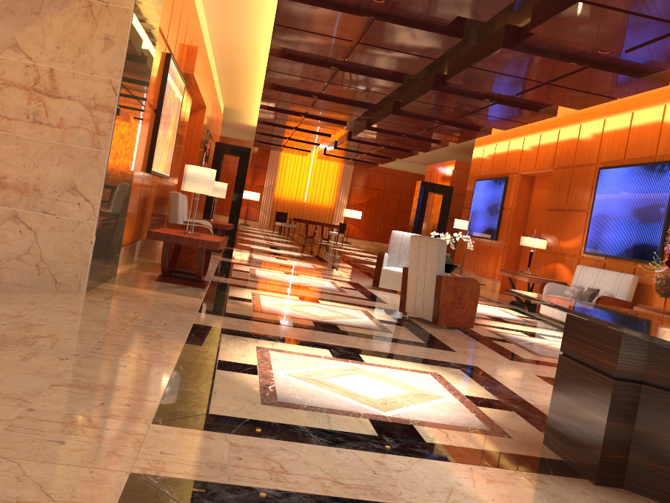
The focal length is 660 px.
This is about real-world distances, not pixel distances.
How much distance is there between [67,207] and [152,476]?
12.1 ft

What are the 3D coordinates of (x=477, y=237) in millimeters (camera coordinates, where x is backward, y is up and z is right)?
(-15848, 343, 3432)

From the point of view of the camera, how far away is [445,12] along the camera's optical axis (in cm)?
672

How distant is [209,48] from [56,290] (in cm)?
938

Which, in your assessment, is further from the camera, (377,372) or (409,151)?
(409,151)

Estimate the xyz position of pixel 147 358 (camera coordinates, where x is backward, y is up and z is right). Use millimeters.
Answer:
(-3772, -614, -1072)

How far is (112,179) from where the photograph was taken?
570 cm

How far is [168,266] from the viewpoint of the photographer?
6897 mm

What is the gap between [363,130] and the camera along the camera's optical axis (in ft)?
53.8

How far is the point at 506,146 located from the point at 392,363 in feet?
37.0

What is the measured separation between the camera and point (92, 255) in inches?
216

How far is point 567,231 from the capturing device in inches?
459

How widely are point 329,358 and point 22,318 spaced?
6.67 ft

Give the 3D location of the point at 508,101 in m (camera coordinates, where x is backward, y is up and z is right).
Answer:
(-10.64, 2.44, 2.82)

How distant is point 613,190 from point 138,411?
9.26 metres

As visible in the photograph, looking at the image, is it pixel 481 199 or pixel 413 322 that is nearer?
pixel 413 322

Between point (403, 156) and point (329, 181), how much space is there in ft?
31.9

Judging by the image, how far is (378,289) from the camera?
10.4 meters

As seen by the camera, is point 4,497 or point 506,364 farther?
point 506,364

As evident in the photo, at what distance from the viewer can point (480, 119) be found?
40.1 ft

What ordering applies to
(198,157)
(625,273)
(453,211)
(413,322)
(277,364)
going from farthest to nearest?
(453,211), (198,157), (625,273), (413,322), (277,364)

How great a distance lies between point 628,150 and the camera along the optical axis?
33.4ft

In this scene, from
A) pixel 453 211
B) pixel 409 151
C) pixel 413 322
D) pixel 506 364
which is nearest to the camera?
pixel 506 364
